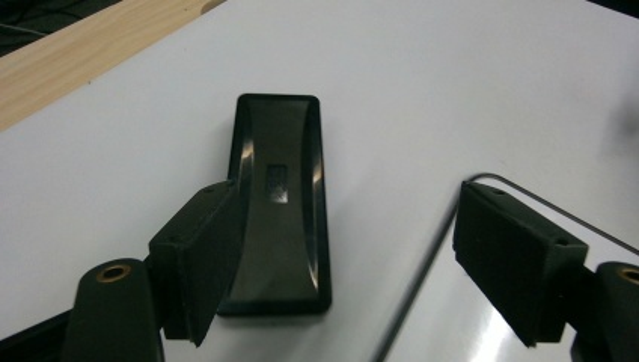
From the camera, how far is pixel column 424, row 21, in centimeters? 30.1cm.
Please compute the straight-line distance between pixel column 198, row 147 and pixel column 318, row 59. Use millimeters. 120mm.
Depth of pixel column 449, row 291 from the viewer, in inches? 6.6in.
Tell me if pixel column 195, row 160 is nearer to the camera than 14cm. No.
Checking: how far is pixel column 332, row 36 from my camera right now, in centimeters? 27.6cm.
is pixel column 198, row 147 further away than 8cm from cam Yes.
